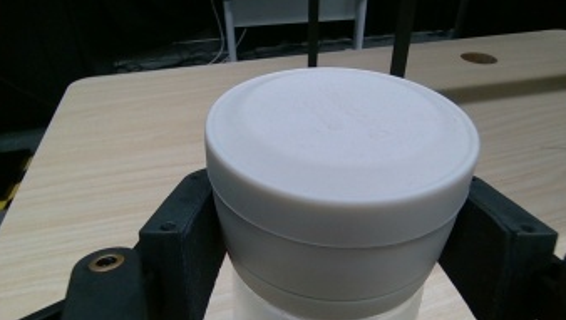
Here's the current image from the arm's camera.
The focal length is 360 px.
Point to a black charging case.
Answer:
not in frame
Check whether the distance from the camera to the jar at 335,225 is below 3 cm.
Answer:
no
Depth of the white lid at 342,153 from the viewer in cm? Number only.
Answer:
6.8
